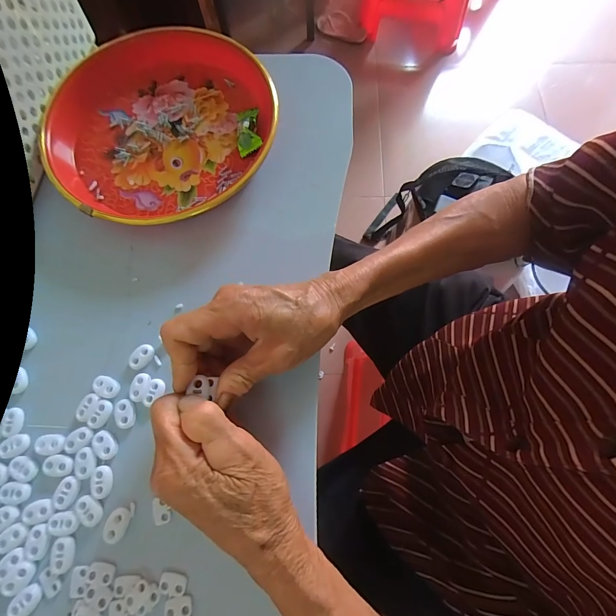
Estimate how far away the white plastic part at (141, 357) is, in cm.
27.0
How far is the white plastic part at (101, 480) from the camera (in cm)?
24.2
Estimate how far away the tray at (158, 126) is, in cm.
31.2
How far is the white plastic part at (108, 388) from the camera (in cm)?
26.3
